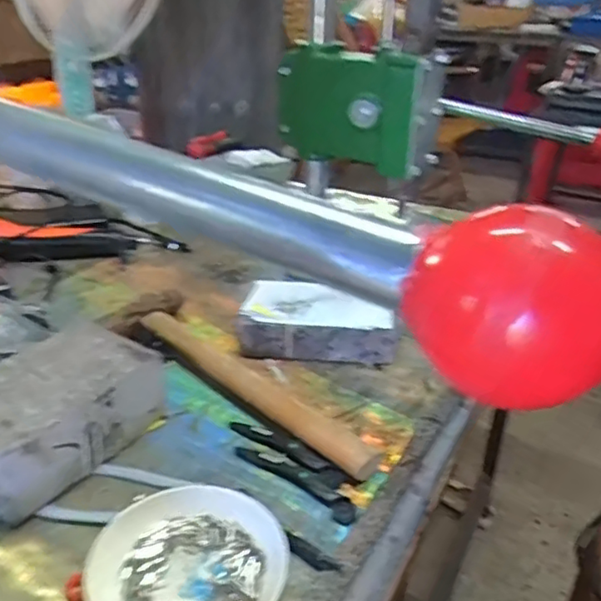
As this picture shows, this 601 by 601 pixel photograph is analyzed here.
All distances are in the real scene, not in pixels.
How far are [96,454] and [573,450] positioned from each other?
1.045 metres

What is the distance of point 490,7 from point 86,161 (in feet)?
6.572

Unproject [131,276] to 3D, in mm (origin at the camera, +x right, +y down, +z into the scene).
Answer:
(-202, -28, 748)

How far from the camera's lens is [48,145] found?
103.0cm

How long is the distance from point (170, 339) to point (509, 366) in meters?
0.530

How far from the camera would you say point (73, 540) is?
418mm

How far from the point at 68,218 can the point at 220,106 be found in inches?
39.62

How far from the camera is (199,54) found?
65.89 inches

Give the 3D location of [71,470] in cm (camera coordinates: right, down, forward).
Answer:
(-16.4, 12.1, 44.5)

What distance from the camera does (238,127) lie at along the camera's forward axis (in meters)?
1.799

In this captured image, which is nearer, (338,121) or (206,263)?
(338,121)

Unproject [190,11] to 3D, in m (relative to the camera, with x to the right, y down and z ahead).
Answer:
(-0.281, -0.737, 1.588)

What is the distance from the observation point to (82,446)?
45.1cm

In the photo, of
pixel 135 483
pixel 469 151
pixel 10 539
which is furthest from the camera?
pixel 469 151

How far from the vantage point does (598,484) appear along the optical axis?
1184 mm

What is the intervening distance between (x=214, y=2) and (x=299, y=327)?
1.325 metres

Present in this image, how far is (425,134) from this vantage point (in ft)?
2.240

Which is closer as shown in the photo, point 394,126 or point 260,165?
point 394,126

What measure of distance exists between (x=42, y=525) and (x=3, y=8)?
1.252 meters

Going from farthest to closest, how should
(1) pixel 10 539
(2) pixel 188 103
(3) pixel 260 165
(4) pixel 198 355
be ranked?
(2) pixel 188 103 → (3) pixel 260 165 → (4) pixel 198 355 → (1) pixel 10 539

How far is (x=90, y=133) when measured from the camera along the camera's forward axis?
975 mm

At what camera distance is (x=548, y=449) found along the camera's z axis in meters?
1.215

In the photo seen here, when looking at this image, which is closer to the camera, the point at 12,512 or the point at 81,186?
the point at 12,512
